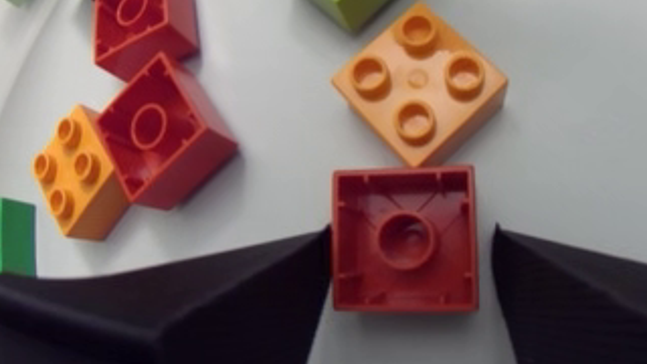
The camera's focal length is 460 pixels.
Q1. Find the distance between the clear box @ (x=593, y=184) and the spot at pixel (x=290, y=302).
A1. No clear box in view, so I can't say.

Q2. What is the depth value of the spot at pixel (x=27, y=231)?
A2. 15.8 cm, roughly.

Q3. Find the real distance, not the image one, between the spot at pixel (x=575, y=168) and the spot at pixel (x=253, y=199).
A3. About 9.1 cm, straight-line.

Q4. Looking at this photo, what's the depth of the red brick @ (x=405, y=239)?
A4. Estimated at 10.5 cm.

